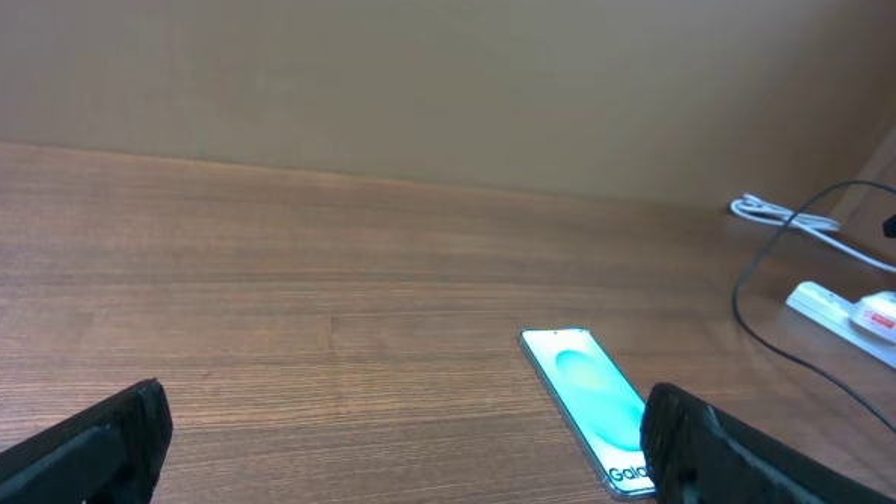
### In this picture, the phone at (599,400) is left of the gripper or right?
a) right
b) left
a

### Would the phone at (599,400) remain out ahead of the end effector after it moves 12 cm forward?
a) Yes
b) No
a

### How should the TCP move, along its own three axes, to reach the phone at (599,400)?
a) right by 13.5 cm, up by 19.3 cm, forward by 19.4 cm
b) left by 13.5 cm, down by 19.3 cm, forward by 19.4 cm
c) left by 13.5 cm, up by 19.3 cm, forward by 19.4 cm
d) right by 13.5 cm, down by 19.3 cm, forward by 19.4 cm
d

